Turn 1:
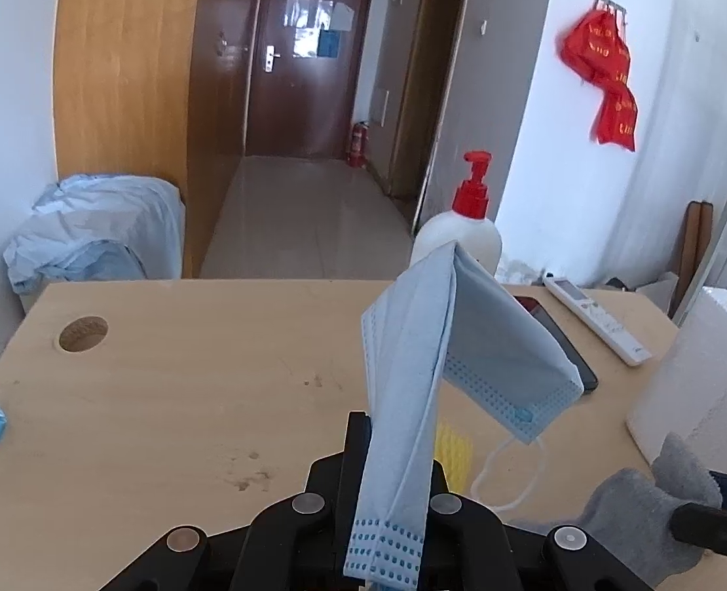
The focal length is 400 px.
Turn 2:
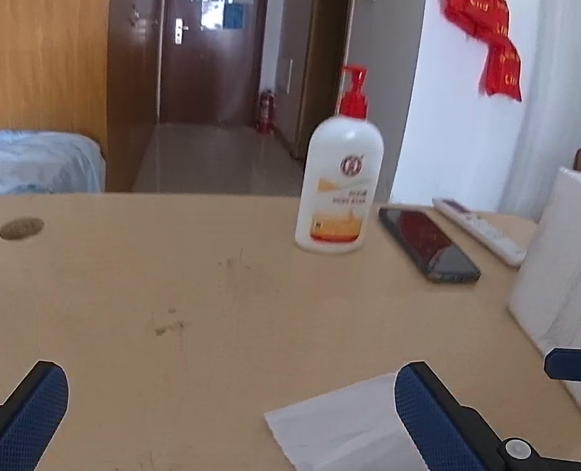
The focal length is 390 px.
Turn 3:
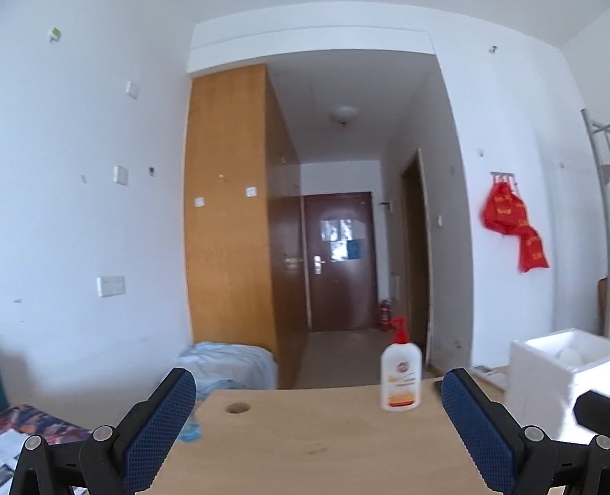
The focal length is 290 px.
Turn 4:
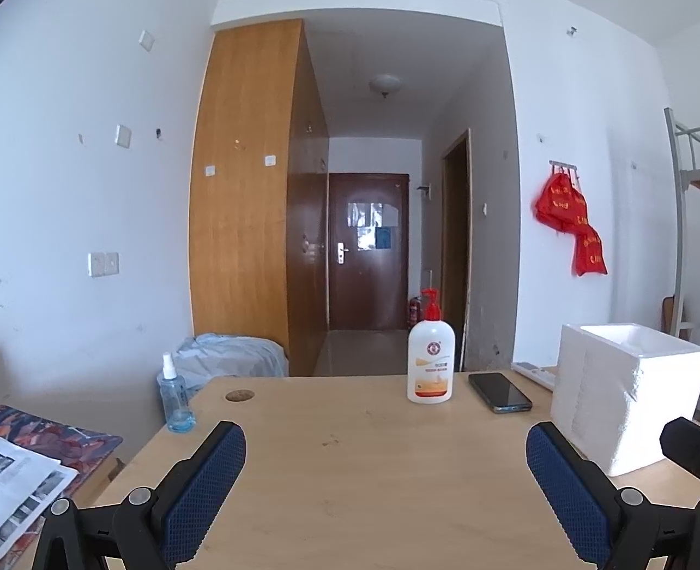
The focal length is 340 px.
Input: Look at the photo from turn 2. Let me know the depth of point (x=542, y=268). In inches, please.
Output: Roughly 13.0 in.
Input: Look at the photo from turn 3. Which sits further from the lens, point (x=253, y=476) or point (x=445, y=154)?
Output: Point (x=445, y=154) is further.
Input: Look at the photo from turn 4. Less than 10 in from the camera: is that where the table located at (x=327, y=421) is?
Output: No
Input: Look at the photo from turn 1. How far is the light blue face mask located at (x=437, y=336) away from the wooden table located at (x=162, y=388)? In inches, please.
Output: Close to 11.6 in.
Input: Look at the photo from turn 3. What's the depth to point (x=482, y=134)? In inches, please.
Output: Roughly 64.2 in.
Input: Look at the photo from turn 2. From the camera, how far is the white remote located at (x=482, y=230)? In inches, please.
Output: It's 20.4 in away.
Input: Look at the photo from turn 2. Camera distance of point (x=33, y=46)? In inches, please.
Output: Looks like 46.6 in.
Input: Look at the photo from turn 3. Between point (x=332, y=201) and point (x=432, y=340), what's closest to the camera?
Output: Point (x=432, y=340) is closer to the camera.
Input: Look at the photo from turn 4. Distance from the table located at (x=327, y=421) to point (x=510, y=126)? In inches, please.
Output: Approximately 75.7 in.
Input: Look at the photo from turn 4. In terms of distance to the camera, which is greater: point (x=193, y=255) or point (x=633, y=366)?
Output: Point (x=193, y=255), it's more distant.
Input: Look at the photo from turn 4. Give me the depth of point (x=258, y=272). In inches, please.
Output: Around 70.5 in.
